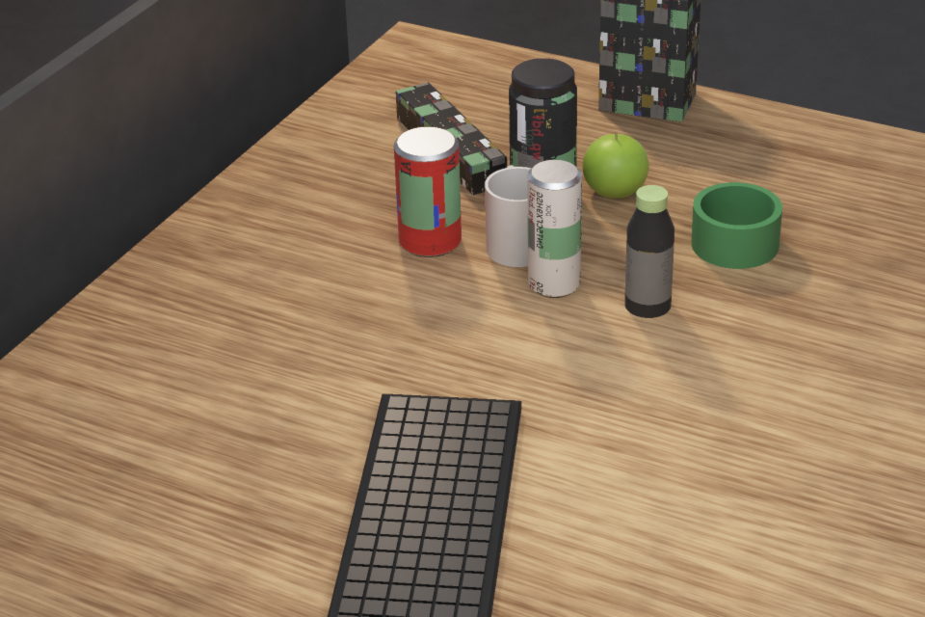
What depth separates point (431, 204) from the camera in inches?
75.15

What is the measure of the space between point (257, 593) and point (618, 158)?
68.2 cm

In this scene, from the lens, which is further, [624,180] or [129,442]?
[624,180]

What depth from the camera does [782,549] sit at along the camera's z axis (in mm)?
1574

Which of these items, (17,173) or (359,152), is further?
(359,152)

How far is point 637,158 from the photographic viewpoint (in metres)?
1.999

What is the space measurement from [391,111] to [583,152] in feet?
0.799

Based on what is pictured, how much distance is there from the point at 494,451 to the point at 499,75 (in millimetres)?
733

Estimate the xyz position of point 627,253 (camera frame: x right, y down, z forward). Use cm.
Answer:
(16.1, -5.4, 182.8)

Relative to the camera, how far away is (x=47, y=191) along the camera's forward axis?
1.967 meters

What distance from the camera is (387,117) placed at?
7.201ft

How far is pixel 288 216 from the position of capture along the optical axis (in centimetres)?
202.3

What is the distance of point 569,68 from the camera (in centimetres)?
196.0

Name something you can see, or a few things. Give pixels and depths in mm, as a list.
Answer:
- can [428, 191]: 1899 mm

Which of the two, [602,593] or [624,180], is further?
[624,180]

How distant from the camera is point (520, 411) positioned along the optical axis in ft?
5.663

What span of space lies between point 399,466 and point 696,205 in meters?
0.474

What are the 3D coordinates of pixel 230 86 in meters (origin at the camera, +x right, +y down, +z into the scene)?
(-0.276, -0.265, 2.239)
